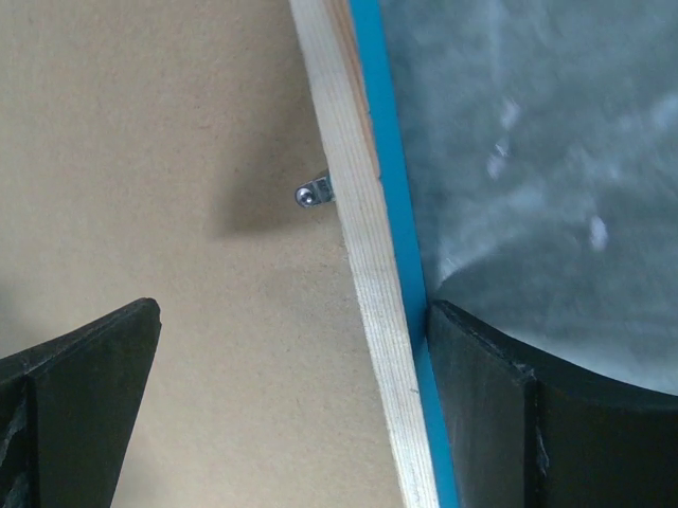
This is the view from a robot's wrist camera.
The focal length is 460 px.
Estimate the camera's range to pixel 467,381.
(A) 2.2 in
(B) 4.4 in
(B)
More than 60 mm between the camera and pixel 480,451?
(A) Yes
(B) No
(A)
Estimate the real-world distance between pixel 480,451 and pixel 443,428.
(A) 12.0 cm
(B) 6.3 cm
(B)
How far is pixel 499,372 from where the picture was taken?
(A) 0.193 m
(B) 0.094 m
(B)
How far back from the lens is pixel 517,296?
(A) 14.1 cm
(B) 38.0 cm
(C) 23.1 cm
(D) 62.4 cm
(A)
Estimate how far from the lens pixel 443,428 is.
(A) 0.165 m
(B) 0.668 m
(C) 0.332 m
(A)
